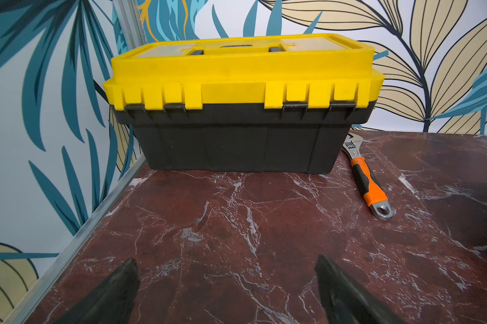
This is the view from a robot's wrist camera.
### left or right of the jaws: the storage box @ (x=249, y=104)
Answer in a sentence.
That's right.

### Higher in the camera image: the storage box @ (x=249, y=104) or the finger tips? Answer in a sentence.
In the camera image, the storage box @ (x=249, y=104) appears higher than the finger tips.

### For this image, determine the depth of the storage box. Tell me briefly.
Looks like 23.3 centimetres.

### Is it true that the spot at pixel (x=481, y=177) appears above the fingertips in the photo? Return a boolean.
True.

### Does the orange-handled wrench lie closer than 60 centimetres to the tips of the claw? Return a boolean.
True

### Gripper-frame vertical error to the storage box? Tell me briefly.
Should be 4.4 centimetres up.

